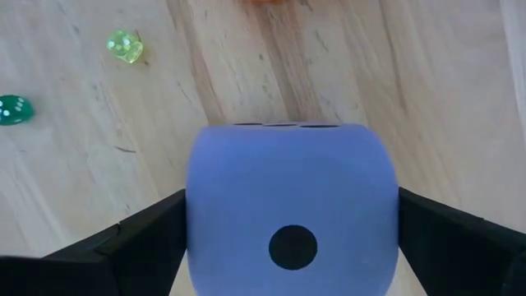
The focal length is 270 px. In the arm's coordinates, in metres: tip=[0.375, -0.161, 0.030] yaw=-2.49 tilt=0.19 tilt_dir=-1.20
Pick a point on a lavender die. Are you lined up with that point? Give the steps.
Lavender die: at (292, 205)
Where the gripper would land: (289, 197)
Offset right in the image ≈ -0.001 m
Offset up in the image ≈ 0.005 m, after correcting for the viewing angle (in raw pixels, the point is below the landing spot)
Image right, in the arm's axes = (cos(yaw), sin(yaw)) = (cos(-2.49), sin(-2.49)) = (-0.795, -0.606)
Image up, in the arm's axes = (-sin(yaw), cos(yaw)) = (0.606, -0.795)
Move = offset right * image right + offset up * image up = -0.001 * (-0.795, -0.606) + 0.005 * (0.606, -0.795) = (0.004, -0.003) m
Target = tip + move = (0.375, -0.161) + (0.004, -0.003) = (0.379, -0.164) m
Length of the move = sqrt(0.004^2 + (-0.003)^2) = 0.005 m
Lined up (within 0.02 m)? 0.005 < 0.02, so yes
